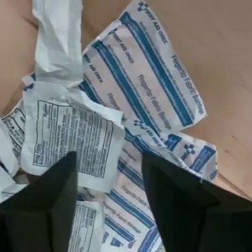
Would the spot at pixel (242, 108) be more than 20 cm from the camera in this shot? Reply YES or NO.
NO
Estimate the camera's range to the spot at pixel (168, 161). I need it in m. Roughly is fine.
around 0.10 m
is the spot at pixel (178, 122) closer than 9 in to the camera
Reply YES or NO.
YES
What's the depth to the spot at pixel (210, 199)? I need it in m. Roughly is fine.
around 0.07 m
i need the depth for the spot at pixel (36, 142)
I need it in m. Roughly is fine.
around 0.11 m
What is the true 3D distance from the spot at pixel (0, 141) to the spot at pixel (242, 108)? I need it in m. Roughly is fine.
around 0.12 m
